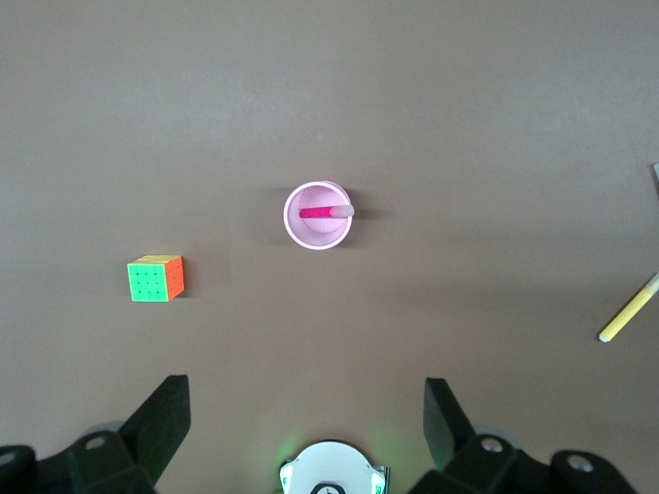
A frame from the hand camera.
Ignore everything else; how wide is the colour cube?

Approximately 7.7 cm

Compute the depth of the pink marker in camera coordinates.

Approximately 54.9 cm

